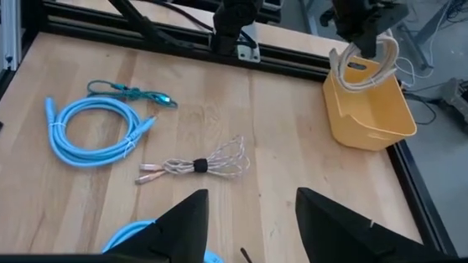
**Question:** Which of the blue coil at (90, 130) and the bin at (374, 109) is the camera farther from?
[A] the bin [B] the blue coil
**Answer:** A

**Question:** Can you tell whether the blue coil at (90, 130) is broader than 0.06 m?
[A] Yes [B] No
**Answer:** A

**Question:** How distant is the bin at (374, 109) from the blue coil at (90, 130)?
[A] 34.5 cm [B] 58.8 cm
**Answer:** B

